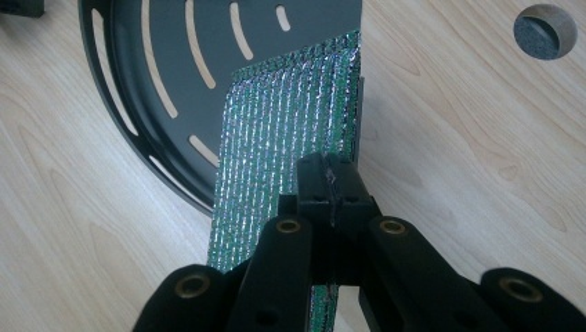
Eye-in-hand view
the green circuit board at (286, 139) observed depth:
0.15 metres
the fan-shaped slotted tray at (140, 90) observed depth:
0.26 metres
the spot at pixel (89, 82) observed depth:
0.26 metres
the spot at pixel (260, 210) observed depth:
0.15 metres
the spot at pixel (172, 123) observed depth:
0.25 metres
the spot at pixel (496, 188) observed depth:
0.23 metres
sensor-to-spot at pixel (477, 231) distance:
0.23 metres
